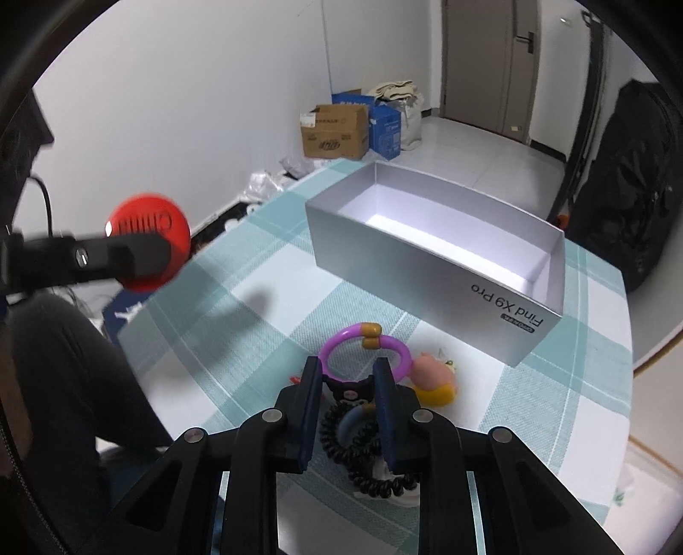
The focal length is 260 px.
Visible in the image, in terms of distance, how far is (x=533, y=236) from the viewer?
6.83 inches

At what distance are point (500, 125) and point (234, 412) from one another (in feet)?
8.469

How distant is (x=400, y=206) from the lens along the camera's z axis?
244 millimetres

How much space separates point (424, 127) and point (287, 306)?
83.97 inches

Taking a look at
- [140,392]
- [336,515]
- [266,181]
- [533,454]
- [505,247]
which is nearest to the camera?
[533,454]

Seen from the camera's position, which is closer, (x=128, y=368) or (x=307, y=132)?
(x=128, y=368)

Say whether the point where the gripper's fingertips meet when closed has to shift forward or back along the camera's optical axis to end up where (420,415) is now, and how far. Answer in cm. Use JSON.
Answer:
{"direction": "back", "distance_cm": 5.2}

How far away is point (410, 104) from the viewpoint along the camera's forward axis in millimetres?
1131

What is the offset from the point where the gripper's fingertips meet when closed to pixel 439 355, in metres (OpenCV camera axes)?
(0.060, 0.003, 0.038)

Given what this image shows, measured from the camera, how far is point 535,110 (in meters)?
1.329

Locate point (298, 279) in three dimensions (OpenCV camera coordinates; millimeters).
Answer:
(-42, -14, 218)

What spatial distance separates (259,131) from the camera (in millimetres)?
878

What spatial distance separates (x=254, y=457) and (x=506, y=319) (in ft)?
0.467

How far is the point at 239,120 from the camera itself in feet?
2.558

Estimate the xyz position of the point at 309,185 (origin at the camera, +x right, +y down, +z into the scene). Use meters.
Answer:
(-0.050, -0.144, 0.317)

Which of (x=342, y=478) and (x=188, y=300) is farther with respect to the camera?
(x=188, y=300)

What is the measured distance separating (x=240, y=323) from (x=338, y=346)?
8.0 centimetres

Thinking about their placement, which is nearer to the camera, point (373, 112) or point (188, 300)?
point (188, 300)

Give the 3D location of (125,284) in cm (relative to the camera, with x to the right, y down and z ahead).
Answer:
(-9.1, -0.5, 7.9)

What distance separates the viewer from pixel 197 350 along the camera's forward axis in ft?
0.583

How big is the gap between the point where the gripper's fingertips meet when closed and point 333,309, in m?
0.074

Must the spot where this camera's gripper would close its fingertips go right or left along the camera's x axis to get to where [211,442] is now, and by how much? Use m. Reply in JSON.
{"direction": "left", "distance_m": 0.044}

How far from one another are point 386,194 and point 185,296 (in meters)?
0.217

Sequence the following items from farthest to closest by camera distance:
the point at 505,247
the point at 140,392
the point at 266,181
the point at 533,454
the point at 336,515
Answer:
the point at 266,181 > the point at 505,247 > the point at 140,392 > the point at 336,515 > the point at 533,454

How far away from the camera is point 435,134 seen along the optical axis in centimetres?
159.5

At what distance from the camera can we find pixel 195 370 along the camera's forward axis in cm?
16.7
